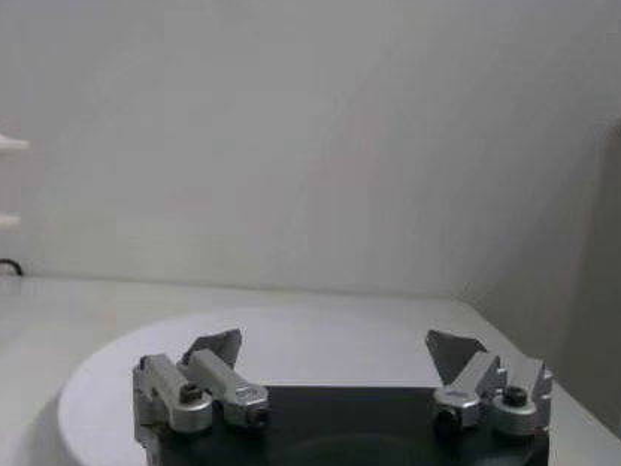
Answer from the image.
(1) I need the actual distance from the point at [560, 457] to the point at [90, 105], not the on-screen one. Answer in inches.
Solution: 25.9 inches
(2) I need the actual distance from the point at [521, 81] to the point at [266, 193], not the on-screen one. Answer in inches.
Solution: 15.2 inches
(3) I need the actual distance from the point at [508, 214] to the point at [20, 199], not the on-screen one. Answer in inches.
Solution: 27.1 inches
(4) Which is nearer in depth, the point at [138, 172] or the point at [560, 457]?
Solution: the point at [560, 457]
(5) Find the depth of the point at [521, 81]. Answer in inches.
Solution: 26.3 inches
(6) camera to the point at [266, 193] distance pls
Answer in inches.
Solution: 26.9 inches
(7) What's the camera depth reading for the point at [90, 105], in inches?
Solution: 25.9 inches
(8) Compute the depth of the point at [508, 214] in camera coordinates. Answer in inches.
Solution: 27.6 inches
